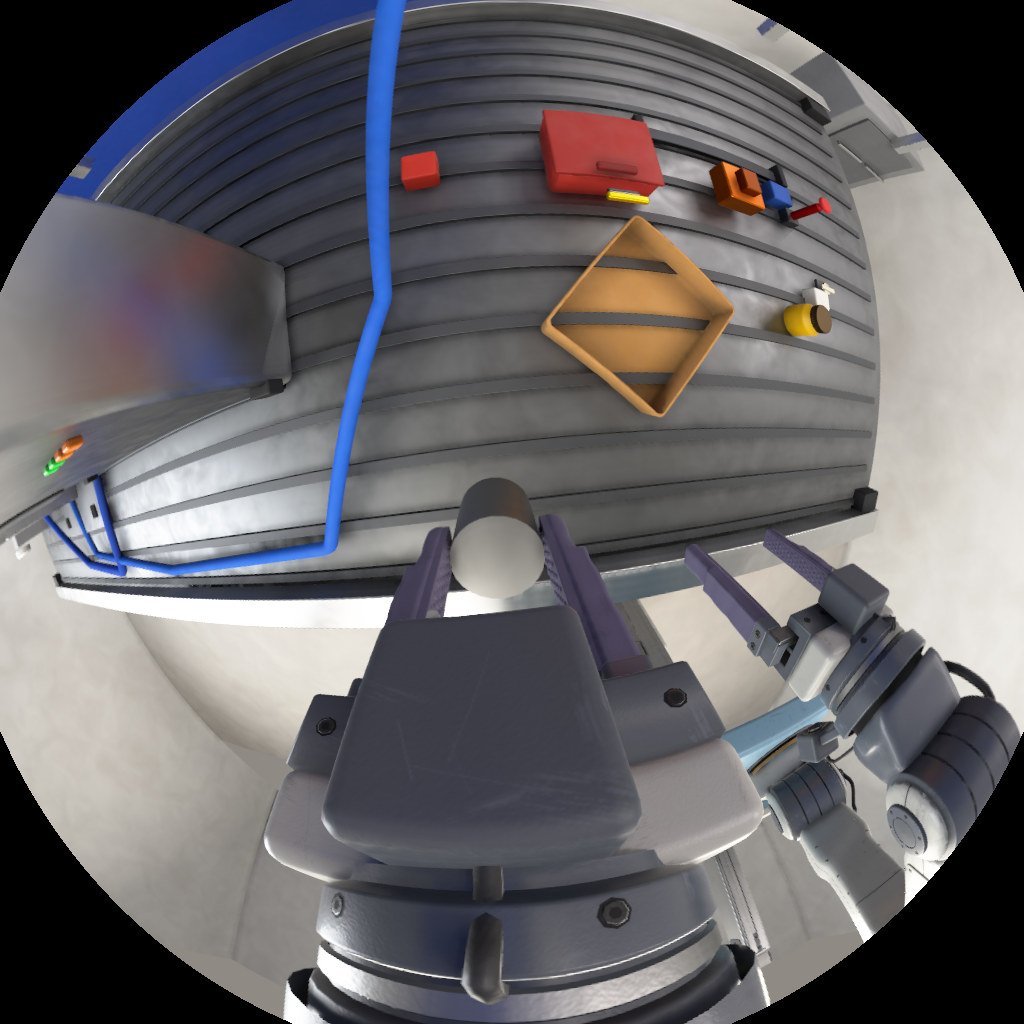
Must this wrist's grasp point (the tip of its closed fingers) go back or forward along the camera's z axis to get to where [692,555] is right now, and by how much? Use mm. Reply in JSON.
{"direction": "forward", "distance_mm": 61}

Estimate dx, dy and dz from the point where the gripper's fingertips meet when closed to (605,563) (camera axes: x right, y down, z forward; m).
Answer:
(0.142, 0.062, 0.297)

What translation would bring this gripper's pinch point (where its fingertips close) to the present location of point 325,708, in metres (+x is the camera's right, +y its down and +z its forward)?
(-0.031, 0.029, -0.114)

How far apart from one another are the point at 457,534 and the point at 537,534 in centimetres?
3.6

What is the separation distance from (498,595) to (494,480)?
0.224ft

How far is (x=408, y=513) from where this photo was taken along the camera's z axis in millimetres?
442

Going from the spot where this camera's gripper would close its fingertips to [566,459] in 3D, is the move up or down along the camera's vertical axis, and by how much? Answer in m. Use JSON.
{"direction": "up", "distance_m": 0.081}

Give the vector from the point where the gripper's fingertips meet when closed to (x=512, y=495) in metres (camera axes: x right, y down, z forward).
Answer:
(0.008, -0.021, 0.007)

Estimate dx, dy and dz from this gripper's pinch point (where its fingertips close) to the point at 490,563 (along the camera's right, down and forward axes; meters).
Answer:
(-0.002, 0.012, -0.015)

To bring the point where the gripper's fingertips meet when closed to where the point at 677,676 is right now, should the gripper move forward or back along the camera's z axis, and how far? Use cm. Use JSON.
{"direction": "back", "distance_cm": 11.3}

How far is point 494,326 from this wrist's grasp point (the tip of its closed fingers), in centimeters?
30.0

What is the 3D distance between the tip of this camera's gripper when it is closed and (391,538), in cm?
33.7

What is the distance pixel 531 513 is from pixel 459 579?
5.0 cm

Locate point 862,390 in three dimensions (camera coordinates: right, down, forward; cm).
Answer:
(75.0, -26.0, 39.9)

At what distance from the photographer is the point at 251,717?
1.98 metres

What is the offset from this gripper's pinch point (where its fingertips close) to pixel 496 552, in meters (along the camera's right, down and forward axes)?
(0.001, 0.006, -0.017)

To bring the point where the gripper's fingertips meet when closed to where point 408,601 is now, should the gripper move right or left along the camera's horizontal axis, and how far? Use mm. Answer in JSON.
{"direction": "left", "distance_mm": 26}

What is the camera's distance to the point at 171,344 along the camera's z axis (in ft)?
0.48

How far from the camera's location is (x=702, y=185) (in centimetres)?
26.9

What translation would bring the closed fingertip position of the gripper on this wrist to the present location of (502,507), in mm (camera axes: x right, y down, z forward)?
(4, -14, -14)
